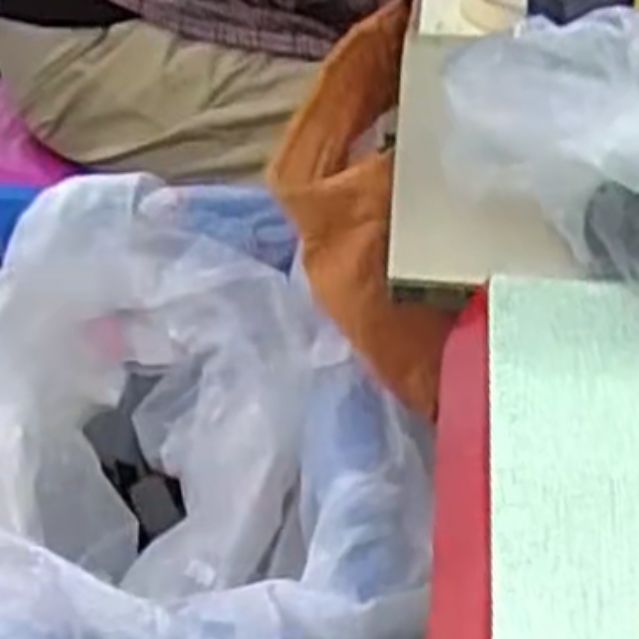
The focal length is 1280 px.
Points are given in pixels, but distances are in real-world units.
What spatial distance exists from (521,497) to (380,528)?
23.6 centimetres

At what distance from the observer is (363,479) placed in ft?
2.132

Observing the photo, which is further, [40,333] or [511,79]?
[40,333]

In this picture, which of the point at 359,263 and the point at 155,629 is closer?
the point at 155,629

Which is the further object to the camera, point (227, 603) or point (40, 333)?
point (40, 333)

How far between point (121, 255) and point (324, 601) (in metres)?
0.359

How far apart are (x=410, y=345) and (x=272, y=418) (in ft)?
0.324

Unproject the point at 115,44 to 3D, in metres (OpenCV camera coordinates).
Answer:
(-0.162, -0.218, 1.041)

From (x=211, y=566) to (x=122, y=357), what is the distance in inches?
9.33

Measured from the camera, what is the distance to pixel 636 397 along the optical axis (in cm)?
44.4

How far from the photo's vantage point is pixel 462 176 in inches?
20.05

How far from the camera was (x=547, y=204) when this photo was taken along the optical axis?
0.497 metres

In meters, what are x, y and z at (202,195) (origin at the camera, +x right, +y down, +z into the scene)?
(-0.079, -0.084, 0.886)

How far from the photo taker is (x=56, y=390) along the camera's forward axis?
2.861ft

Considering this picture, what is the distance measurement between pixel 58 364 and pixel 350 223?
0.292m

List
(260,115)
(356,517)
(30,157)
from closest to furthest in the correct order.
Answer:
(356,517)
(260,115)
(30,157)

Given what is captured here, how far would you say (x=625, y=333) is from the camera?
1.547 ft

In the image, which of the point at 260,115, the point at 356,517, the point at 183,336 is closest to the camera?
the point at 356,517

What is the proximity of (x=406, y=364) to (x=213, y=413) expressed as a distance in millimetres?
143

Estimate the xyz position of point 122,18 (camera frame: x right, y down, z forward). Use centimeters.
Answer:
(-15.6, -23.9, 104.0)

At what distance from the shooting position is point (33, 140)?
44.61 inches

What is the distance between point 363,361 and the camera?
0.708 m

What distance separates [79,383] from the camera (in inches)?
34.49
